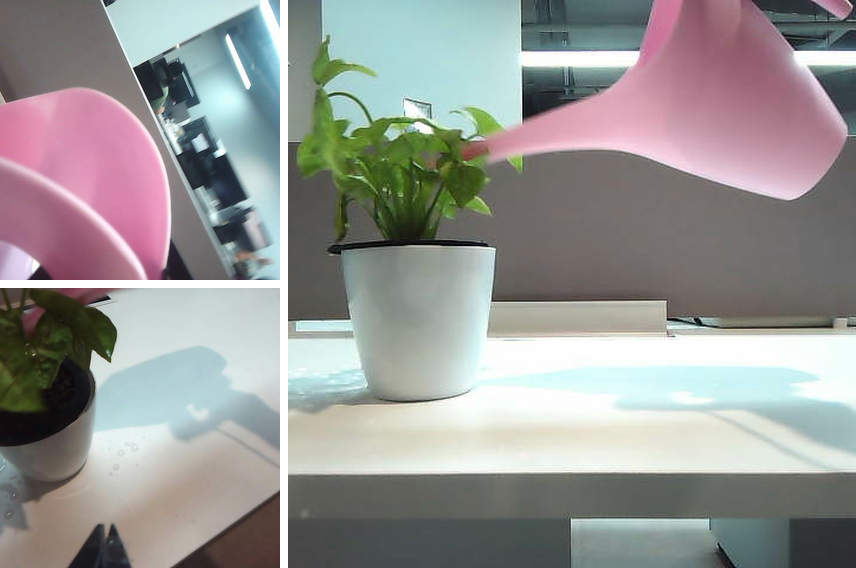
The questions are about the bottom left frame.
The potted plant seen at 52,446 lies ahead of the gripper tips, along the gripper axis, by 150 mm.
With respect to the fingers, the potted plant seen at 52,446 is located on the left.
